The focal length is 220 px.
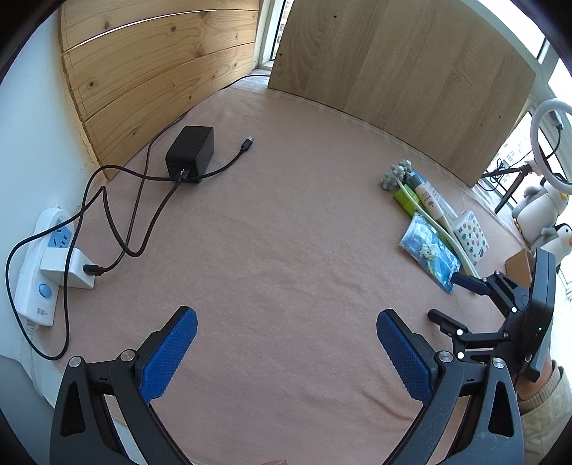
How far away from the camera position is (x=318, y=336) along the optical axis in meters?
0.177

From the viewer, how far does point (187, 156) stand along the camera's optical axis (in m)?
0.193

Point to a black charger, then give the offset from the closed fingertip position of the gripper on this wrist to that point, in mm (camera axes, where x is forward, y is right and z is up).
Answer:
(191, 152), offset (65, -97, 127)

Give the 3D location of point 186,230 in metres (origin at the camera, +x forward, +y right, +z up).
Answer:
(0.199, -0.097, 0.013)

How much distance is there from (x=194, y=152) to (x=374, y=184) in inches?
9.31

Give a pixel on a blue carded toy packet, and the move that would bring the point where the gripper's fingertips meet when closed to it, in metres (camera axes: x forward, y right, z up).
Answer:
(429,252), offset (0.104, 0.178, 0.024)

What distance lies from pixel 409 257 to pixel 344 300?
0.110 metres

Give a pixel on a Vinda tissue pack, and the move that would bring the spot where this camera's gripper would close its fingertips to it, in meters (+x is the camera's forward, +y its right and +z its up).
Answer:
(472, 236), offset (0.106, 0.269, 0.045)

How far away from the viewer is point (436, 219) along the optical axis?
0.829 ft

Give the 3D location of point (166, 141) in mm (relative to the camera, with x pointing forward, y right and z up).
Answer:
(252, -169, 144)

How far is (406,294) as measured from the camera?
0.702ft

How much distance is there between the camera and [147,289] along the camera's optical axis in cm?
16.4

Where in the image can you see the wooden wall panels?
[150,72]

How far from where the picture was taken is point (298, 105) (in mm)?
362

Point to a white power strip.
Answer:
[39, 272]

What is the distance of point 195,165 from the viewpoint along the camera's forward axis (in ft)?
0.655

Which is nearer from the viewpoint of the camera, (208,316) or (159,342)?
(159,342)

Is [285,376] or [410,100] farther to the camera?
[410,100]

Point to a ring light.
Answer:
(551, 140)

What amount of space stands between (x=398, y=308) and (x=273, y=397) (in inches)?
5.96

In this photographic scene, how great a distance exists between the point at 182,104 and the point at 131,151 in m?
0.121

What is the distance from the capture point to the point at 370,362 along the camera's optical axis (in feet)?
0.565

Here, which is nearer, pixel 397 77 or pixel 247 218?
pixel 247 218
